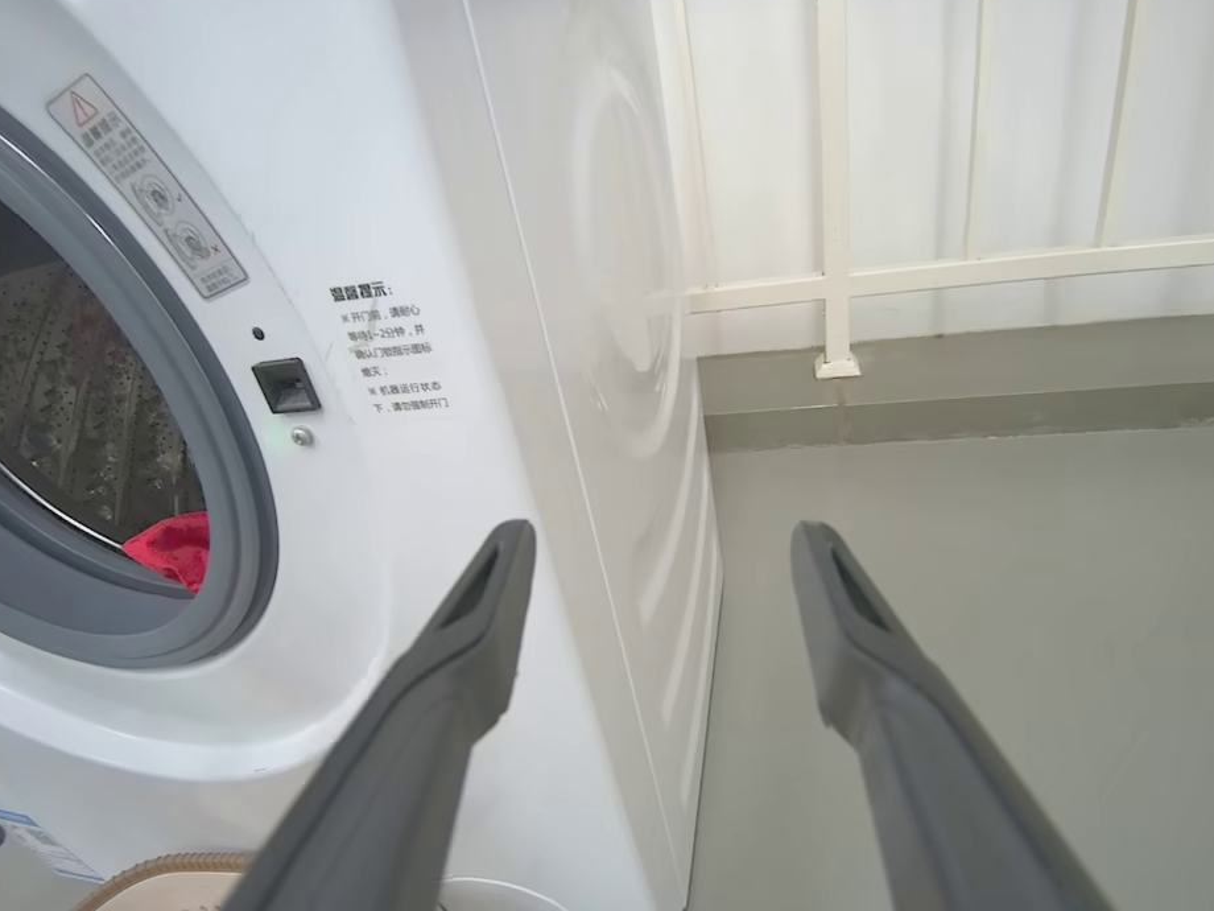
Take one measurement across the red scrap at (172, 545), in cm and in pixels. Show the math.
True span ≈ 3.9 cm
Edges: (158, 572), (191, 512)
Span in pixels = √((191 − 158)² + (572 − 512)²) = 68 px
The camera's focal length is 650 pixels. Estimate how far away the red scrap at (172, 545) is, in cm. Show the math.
Depth = focal length × true span / span in pixels = 650 × 3.9 / 68 = 37.3 cm
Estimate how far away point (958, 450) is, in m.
1.02
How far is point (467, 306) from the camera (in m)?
0.21
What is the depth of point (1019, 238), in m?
1.08
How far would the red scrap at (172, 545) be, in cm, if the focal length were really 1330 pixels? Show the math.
Depth = focal length × true span / span in pixels = 1330 × 3.9 / 68 = 76.3 cm
